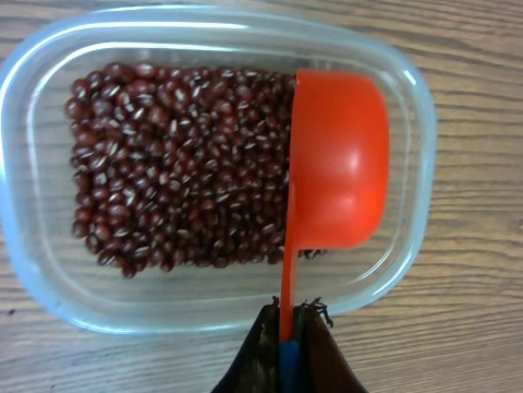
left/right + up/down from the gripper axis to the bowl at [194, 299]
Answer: 2.5 in left, 3.0 in down
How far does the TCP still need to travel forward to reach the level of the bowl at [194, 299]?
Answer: around 3.8 in
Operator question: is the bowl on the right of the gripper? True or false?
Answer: false
